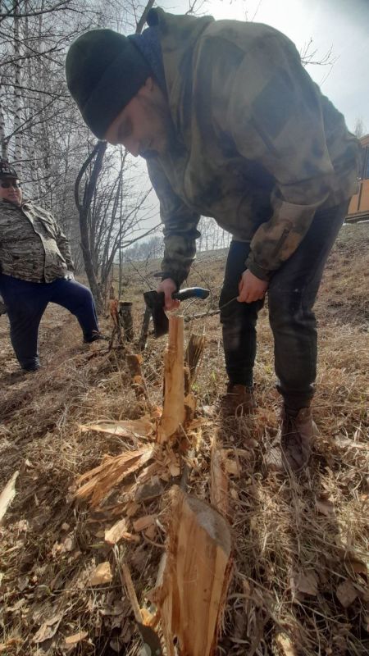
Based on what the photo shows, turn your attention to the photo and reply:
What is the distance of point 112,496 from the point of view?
57.7 inches

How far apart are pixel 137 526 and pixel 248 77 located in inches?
68.9

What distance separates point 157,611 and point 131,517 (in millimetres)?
520

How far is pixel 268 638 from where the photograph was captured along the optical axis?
3.05 ft

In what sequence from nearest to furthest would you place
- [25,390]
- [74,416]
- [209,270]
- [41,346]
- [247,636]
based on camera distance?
[247,636] < [74,416] < [25,390] < [41,346] < [209,270]

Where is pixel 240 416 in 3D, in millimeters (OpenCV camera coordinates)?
(331, 525, 1785)

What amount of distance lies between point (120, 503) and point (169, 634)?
0.68 meters

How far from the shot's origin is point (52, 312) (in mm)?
8422

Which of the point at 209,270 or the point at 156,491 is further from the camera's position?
the point at 209,270

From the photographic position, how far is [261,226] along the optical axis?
4.09 feet

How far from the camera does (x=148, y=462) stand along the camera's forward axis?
5.24ft

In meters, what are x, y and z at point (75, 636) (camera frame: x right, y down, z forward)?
(-0.37, 1.04, 1.02)

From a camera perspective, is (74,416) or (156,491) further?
(74,416)

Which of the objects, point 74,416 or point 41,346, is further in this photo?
point 41,346

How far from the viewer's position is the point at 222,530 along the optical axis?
659 millimetres

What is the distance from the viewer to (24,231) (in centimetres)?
355

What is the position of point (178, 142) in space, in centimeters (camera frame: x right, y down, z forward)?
(-3, -83, 136)

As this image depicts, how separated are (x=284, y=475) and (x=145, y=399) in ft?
3.07

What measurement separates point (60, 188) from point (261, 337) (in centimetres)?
1159

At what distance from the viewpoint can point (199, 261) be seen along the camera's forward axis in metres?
16.2

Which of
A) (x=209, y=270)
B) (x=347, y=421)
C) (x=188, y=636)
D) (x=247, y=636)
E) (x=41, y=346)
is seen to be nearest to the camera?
(x=188, y=636)

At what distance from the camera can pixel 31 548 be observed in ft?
4.41

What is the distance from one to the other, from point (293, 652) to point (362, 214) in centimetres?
1253
